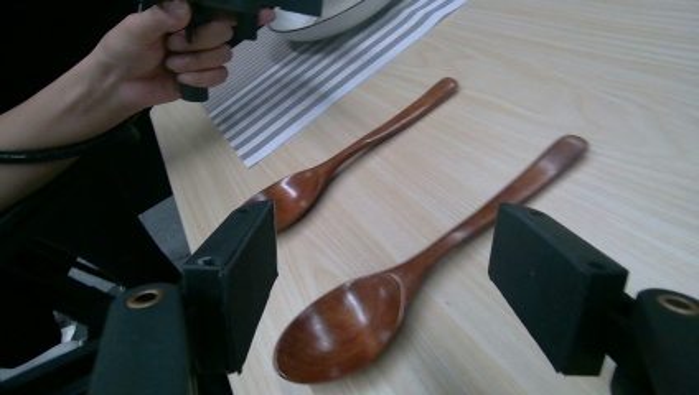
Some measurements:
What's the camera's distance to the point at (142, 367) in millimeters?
Roughly 50 millimeters.
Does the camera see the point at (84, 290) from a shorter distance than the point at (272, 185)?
No.
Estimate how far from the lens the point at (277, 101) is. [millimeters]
Roughly 362 millimeters.
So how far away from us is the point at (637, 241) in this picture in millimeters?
Roughly 148 millimeters.
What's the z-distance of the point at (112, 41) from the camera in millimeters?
Roughly 273 millimeters.
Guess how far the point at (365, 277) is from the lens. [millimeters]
Roughly 178 millimeters.
